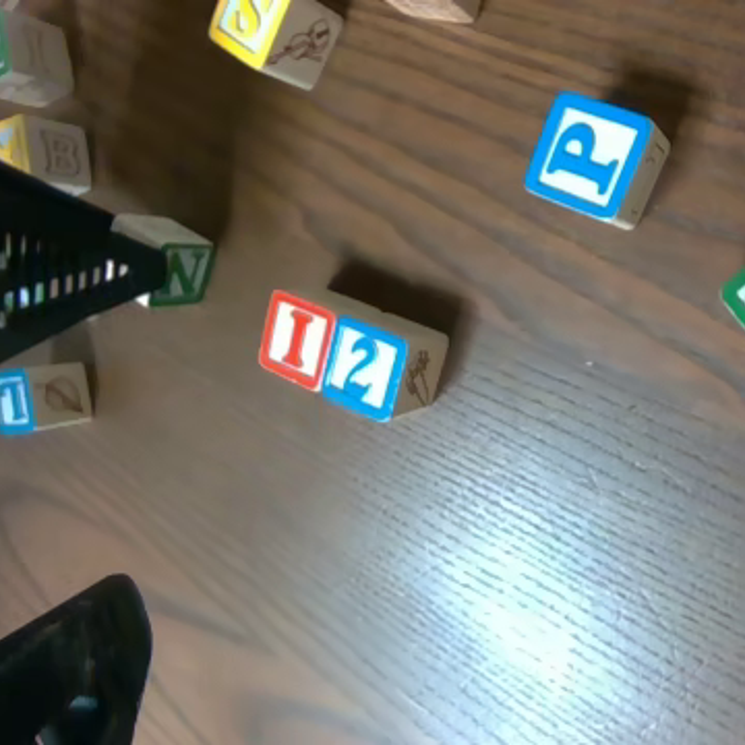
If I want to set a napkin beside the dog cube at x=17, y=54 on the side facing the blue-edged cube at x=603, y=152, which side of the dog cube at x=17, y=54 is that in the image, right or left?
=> right
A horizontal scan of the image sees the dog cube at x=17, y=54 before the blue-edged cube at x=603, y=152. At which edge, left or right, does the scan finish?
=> right
